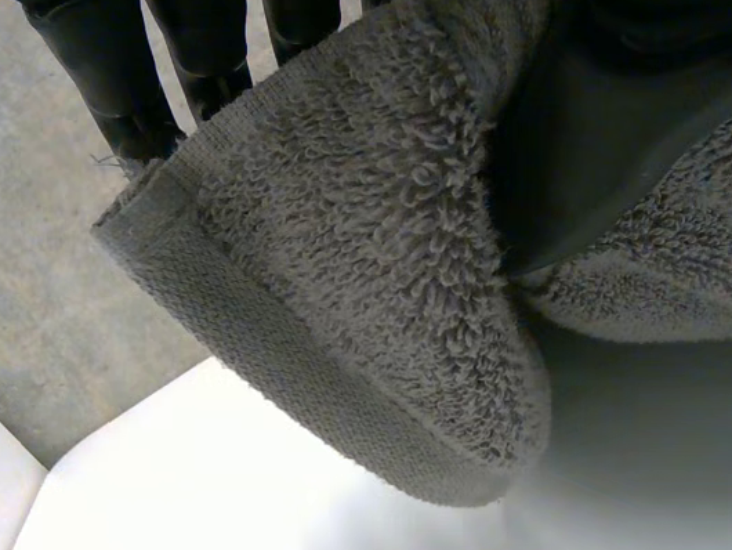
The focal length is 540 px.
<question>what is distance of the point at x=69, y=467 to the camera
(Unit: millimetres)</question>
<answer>577</answer>
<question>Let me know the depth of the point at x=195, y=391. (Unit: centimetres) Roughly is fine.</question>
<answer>59</answer>
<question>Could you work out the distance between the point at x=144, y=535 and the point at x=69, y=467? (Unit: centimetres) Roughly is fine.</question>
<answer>24</answer>
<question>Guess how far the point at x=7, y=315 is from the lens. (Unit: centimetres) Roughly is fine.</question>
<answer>58</answer>
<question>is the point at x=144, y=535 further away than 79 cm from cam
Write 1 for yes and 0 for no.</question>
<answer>0</answer>
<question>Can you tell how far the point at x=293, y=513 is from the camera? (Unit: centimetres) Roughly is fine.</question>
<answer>33</answer>
